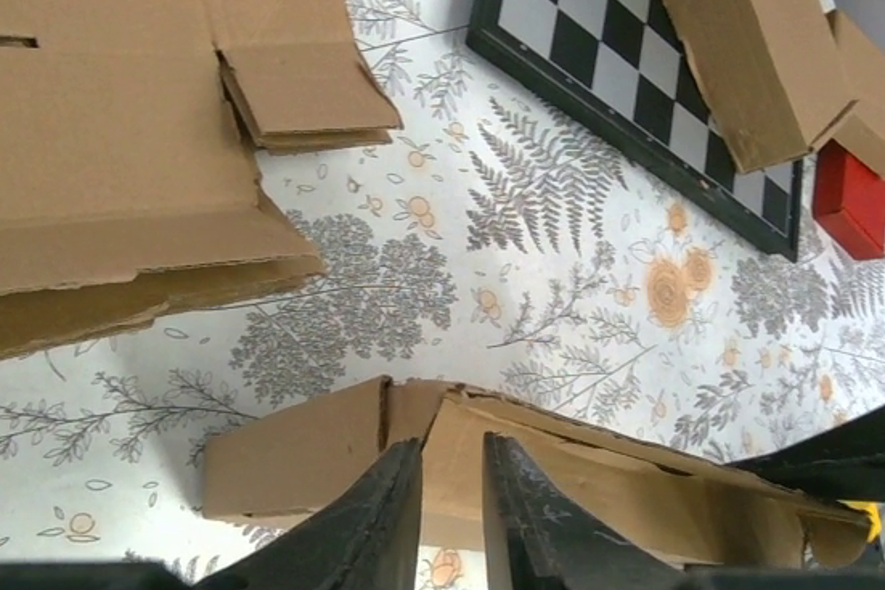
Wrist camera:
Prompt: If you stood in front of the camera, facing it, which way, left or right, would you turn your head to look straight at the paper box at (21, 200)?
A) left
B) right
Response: B) right

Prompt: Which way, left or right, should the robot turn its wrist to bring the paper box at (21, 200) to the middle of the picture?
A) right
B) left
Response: B) left

